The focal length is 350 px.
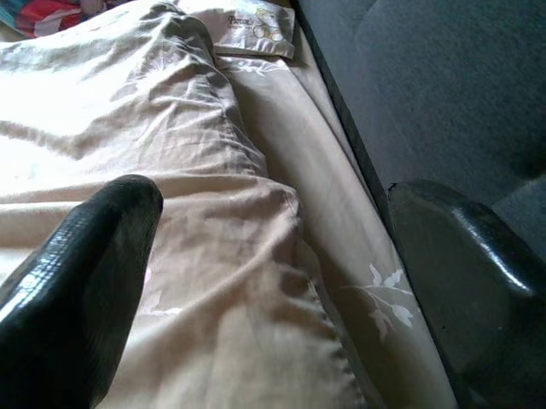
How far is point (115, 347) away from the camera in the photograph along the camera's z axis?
71mm

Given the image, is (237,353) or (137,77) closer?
(237,353)

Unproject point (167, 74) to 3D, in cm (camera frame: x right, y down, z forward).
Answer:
(-10.8, -12.9, 34.8)

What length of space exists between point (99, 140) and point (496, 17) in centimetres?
30.9

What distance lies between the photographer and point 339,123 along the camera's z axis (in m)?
0.501

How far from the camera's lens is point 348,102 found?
0.461 meters

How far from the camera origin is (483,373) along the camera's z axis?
0.066m

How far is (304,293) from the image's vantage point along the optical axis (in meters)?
0.210

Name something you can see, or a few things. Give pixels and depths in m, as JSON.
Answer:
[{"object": "pillow fabric", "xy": [171, 170], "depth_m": 0.267}]

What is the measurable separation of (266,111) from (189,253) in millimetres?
330

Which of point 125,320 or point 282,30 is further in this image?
point 282,30

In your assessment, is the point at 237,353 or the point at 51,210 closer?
the point at 237,353

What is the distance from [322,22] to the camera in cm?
52.4

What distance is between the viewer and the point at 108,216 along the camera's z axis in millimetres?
69

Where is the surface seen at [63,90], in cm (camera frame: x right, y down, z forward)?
(-22.6, -11.8, 36.6)

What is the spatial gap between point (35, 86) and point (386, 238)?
42.5cm

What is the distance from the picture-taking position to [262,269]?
0.209 m

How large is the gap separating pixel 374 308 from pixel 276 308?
0.170 m
